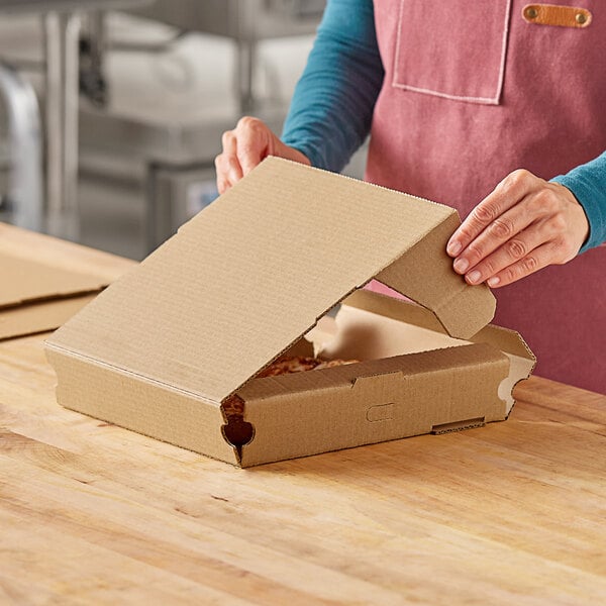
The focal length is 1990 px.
The pizza box seen at (285, 307) — how wide is it in reality?
Answer: Just about 23 centimeters.
Figure out the length of the pizza box seen at (285, 307).
Answer: 35 centimeters end to end.
Give an estimate of the overall length of the open box lid seen at (269, 279).
Answer: I make the open box lid seen at (269, 279) about 33 centimeters.
The open box lid seen at (269, 279) and the pizza box seen at (285, 307): distance?
Answer: Roughly 4 centimeters in a straight line.
